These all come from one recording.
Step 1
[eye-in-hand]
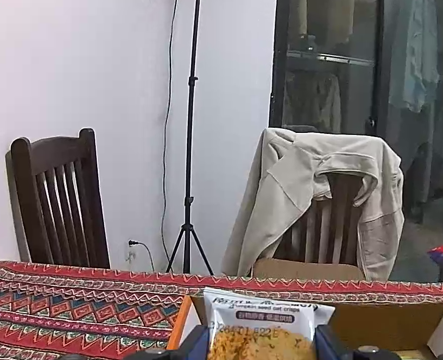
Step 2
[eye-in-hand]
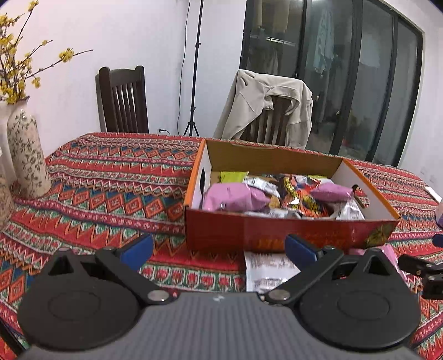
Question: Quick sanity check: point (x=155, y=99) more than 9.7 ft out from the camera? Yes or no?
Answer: No.

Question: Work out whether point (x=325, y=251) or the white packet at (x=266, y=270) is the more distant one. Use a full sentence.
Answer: Looking at point (x=325, y=251) and the white packet at (x=266, y=270), the one further back is the white packet at (x=266, y=270).

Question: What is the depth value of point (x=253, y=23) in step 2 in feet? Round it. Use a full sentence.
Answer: Seen from the camera, point (x=253, y=23) in step 2 lies at a depth of 5 ft.

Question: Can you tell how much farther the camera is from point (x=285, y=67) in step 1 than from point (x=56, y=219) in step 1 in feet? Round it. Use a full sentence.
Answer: Point (x=285, y=67) in step 1 sits deeper in the scene than point (x=56, y=219) in step 1, by 4 ft.

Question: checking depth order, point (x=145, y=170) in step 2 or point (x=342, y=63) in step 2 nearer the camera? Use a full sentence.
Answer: Comparing how far point (x=145, y=170) in step 2 and point (x=342, y=63) in step 2 are from the camera, the nearer is point (x=145, y=170) in step 2.

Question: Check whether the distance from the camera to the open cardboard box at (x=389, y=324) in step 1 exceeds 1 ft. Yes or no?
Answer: Yes.

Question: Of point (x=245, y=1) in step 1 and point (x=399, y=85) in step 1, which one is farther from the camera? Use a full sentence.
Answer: Of point (x=399, y=85) in step 1 and point (x=245, y=1) in step 1, the more distant from the viewpoint is point (x=399, y=85) in step 1.

